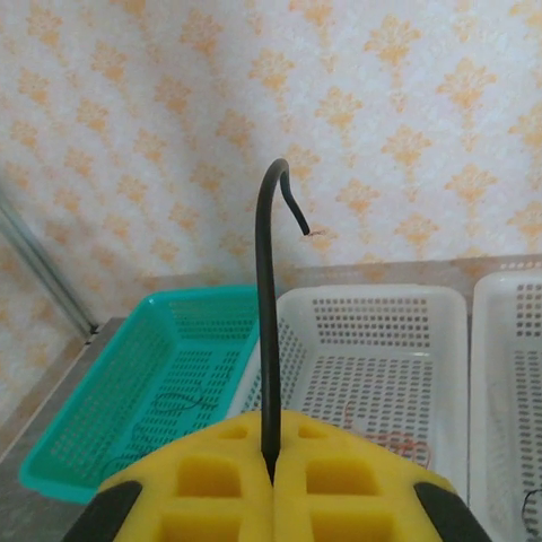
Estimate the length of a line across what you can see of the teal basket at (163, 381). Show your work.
True size ≈ 35.4 cm
Opposite edges: (78, 503), (232, 287)
Apparent size = √((232 − 78)² + (503 − 287)²) = 265 px
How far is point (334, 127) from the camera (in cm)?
55.2
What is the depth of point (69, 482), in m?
0.590
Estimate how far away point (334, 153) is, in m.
0.574
